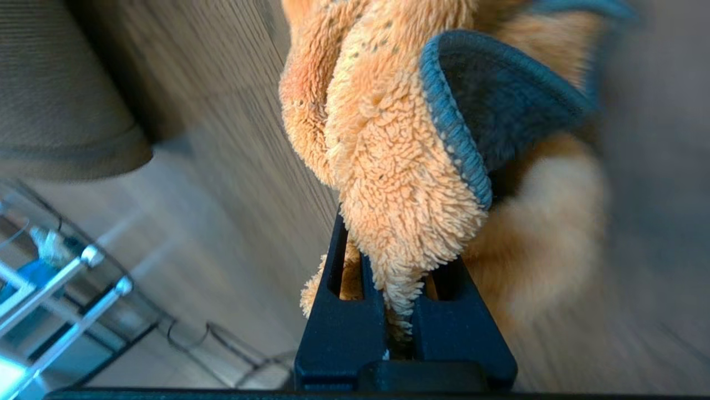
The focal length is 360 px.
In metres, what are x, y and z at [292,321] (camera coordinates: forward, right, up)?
(0.514, -0.090, -0.170)

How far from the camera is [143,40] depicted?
0.228m

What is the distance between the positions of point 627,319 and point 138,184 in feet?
1.579

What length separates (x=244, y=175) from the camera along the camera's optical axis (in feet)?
0.934

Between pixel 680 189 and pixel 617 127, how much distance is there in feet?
0.115

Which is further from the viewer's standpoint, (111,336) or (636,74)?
(111,336)

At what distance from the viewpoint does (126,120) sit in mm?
274

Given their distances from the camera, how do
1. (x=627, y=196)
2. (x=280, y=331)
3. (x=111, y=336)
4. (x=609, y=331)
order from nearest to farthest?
(x=627, y=196)
(x=609, y=331)
(x=280, y=331)
(x=111, y=336)

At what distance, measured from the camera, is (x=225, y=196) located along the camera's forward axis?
0.326 metres

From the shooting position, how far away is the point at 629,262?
0.540 feet

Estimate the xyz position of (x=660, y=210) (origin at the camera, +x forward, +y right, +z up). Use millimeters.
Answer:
(140, 122, -3)

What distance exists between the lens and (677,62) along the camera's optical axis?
105 mm

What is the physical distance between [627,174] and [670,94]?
35 mm

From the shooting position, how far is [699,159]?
120 millimetres

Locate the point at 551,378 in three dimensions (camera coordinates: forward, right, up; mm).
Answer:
(276, 154, -137)

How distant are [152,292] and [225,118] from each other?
1067 mm

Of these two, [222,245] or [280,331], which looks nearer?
[222,245]

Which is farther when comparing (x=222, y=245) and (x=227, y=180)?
(x=222, y=245)

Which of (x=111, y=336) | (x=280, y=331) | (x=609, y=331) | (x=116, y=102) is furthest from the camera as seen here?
(x=111, y=336)

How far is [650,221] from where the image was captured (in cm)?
14.5

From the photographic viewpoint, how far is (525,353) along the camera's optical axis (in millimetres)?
269

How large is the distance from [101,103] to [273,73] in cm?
14.3

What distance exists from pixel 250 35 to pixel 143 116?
173mm
